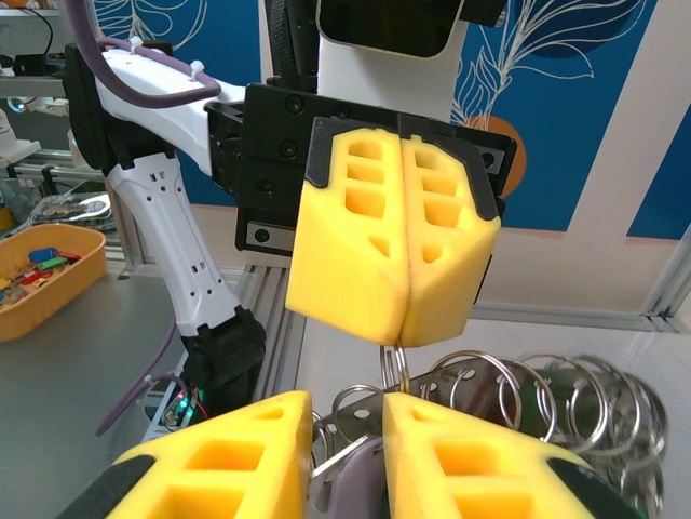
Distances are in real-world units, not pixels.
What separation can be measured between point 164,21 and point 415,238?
2.173 ft

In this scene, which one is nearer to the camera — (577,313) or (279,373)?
(279,373)

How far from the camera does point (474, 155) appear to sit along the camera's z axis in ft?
0.412

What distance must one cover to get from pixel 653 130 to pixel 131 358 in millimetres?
858

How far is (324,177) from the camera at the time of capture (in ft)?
0.335

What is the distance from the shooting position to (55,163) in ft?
3.693

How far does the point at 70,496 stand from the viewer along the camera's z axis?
449 mm

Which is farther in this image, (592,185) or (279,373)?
(592,185)

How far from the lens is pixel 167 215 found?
0.441 meters

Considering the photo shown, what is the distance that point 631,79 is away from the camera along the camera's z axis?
608 millimetres

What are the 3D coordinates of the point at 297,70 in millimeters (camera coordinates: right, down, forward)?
(-24, -97, 218)

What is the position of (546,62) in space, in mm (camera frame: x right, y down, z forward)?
(291, -282, 602)

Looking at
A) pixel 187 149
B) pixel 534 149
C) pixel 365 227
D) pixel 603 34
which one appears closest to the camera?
pixel 365 227

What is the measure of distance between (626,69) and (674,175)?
0.686ft

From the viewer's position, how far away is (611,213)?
0.732 metres

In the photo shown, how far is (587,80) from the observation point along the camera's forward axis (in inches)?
24.07

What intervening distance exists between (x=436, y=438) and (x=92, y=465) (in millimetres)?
548
